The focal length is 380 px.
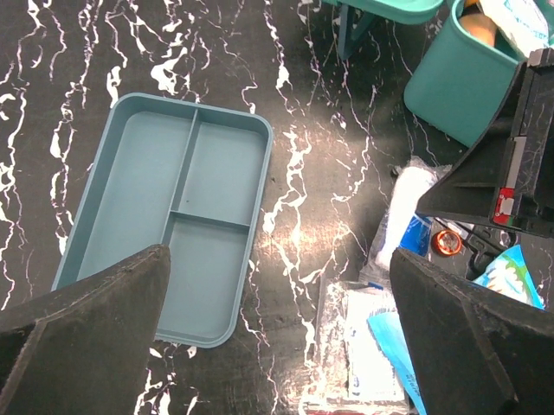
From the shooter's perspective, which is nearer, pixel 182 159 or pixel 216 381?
pixel 216 381

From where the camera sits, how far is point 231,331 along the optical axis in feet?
1.014

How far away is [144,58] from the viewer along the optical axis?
405 mm

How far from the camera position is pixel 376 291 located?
33.5 cm

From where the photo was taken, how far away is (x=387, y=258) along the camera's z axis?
0.283 metres

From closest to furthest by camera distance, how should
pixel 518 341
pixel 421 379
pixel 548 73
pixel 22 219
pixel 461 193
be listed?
pixel 518 341, pixel 421 379, pixel 548 73, pixel 461 193, pixel 22 219

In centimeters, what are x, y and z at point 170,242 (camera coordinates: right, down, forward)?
(-9.9, 3.3, 35.2)

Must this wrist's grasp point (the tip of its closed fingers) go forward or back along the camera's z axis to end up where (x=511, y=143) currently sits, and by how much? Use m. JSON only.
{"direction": "forward", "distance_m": 0.053}

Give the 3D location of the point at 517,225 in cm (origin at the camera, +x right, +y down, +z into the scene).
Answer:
(13.1, 1.0, 20.0)

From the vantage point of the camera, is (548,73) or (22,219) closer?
(548,73)

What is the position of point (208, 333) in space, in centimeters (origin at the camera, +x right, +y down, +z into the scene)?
(-6.1, 11.2, 33.3)

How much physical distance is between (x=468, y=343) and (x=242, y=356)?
0.903 feet

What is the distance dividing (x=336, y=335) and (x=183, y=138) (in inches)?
9.43

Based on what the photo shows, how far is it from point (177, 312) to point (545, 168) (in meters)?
0.295

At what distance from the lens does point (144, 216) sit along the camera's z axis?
0.358 m

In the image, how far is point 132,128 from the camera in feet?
1.246

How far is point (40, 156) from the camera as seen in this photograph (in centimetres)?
37.1

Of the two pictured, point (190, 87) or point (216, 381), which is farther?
point (190, 87)

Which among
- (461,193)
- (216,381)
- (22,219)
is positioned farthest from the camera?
(22,219)

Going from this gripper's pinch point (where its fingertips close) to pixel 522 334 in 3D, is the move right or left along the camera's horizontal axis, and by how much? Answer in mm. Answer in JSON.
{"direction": "right", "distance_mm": 44}

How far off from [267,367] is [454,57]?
0.309 metres

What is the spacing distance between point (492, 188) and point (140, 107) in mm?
321

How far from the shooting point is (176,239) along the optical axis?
1.158ft

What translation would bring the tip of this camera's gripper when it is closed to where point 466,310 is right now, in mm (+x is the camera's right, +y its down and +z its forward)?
(44, 5, -62)

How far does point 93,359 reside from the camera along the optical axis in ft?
0.298

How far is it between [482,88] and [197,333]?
325 mm

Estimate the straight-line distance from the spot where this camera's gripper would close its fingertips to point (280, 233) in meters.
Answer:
0.211
